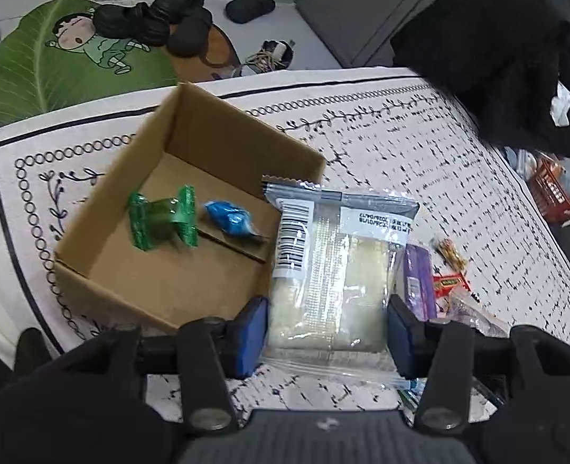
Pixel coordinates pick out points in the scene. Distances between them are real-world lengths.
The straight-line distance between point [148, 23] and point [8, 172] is 91.8 cm.
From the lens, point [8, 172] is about 28.9 cm away.
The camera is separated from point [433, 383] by 7.1 cm.
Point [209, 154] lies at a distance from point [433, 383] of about 34.0 cm.
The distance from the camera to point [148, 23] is 99.9 cm.
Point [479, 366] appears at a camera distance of 8.7 cm.
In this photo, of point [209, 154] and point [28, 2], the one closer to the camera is point [209, 154].
